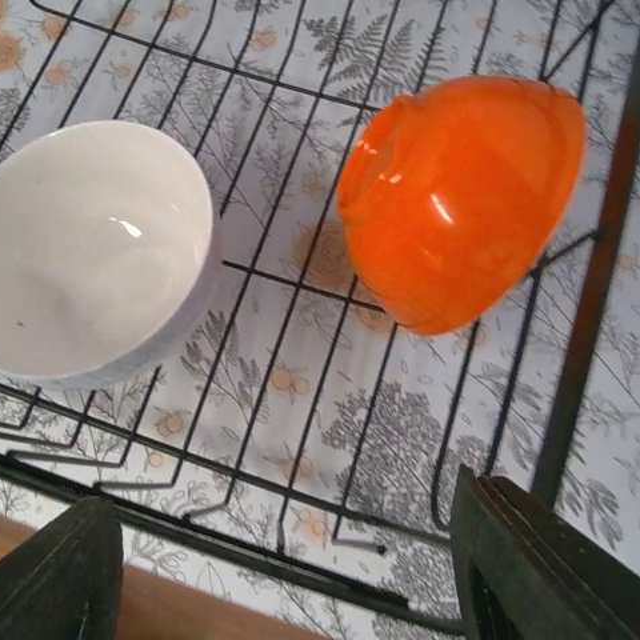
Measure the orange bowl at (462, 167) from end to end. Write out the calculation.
Actual size ≈ 10.5 cm
Edges: (376, 299), (531, 81)
Size in pixels = √((531 - 376)² + (299 - 81)²) = 267 px
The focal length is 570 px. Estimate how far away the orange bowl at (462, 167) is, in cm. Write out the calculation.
Depth = focal length × actual size / size in pixels = 570 × 10.5 / 267 = 22.4 cm
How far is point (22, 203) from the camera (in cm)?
25.3
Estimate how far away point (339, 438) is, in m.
0.295
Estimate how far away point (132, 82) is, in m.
0.356
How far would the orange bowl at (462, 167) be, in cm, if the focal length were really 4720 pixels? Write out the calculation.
Depth = focal length × actual size / size in pixels = 4720 × 10.5 / 267 = 185.6 cm
